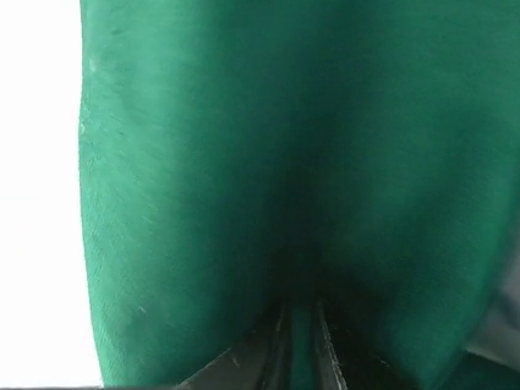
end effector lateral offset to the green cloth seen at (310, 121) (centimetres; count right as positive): 0.3
